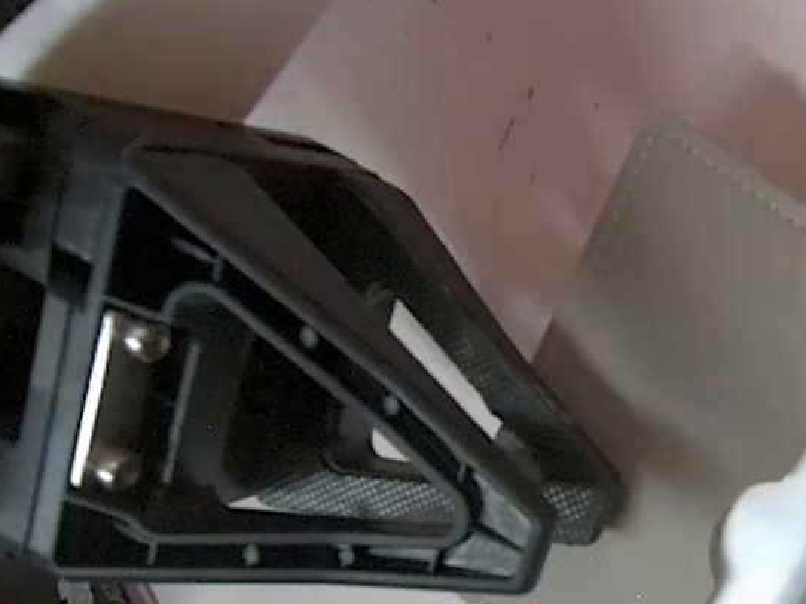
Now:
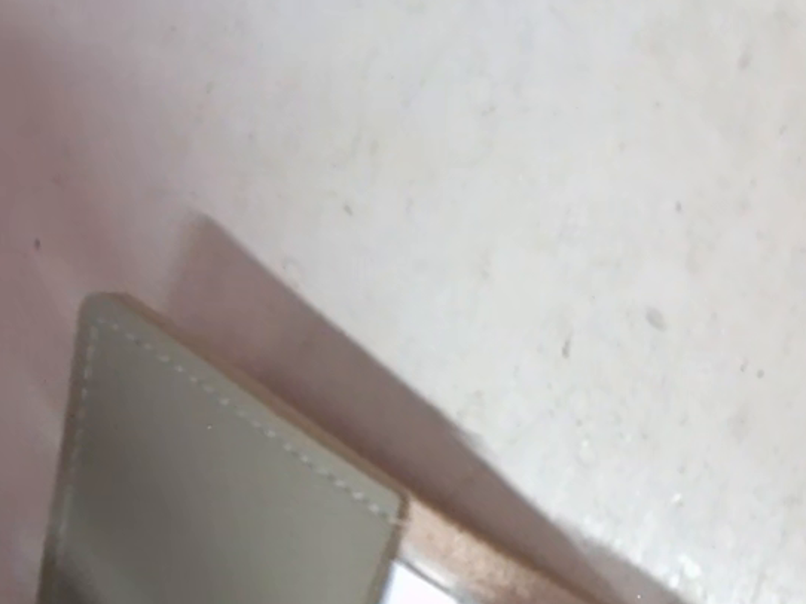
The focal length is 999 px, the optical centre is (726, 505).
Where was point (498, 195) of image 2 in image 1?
out of view
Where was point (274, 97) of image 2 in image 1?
out of view
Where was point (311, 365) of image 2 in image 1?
out of view
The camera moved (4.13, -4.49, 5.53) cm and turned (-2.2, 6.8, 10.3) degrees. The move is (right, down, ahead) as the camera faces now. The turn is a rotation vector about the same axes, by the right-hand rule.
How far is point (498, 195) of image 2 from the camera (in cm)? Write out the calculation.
Same point in image 1: out of view, so can't triangulate
Depth ≈ 11.1 cm
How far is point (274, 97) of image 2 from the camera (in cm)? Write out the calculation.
Same point in image 1: out of view, so can't triangulate
Depth ≈ 12.9 cm
